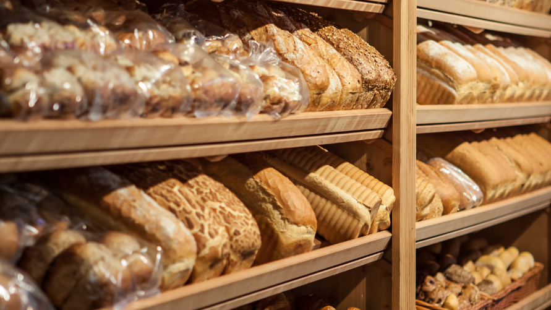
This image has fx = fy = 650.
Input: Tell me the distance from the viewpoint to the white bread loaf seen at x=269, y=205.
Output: about 1173 millimeters
